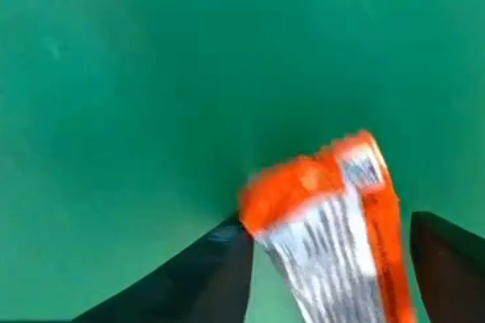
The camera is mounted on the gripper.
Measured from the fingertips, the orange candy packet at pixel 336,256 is 17 millimetres away.
